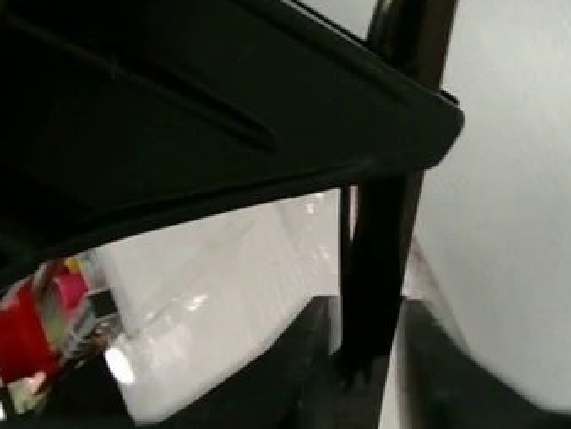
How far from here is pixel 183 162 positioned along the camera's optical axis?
0.401 ft

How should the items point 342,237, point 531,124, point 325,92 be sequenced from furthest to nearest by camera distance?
point 531,124 > point 342,237 > point 325,92

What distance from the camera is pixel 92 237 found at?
0.407 feet

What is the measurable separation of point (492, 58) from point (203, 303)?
0.38 metres

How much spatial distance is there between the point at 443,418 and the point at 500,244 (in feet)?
0.82

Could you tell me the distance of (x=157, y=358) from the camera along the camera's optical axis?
0.72 meters

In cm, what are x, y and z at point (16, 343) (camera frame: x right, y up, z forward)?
(-38.1, -18.4, 99.6)

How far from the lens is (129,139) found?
0.395 feet

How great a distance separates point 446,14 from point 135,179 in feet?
0.21

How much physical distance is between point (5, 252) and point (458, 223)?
25.0 centimetres

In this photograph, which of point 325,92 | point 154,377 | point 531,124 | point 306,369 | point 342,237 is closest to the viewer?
point 306,369

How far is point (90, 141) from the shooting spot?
0.396 ft

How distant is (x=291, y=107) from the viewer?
0.388 feet

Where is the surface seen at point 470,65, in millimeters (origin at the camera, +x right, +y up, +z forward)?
(87, 71, 306)

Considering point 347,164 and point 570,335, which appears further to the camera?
point 570,335

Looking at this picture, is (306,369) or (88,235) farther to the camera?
(88,235)

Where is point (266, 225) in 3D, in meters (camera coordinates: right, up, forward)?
(-0.013, -0.008, 0.487)

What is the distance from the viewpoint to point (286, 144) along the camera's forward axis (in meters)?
0.12

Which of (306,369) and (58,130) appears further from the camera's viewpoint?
(58,130)

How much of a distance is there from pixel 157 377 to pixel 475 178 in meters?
0.51

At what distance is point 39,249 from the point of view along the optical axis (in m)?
0.12

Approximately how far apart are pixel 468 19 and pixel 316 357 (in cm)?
24.2

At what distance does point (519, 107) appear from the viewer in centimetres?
28.8
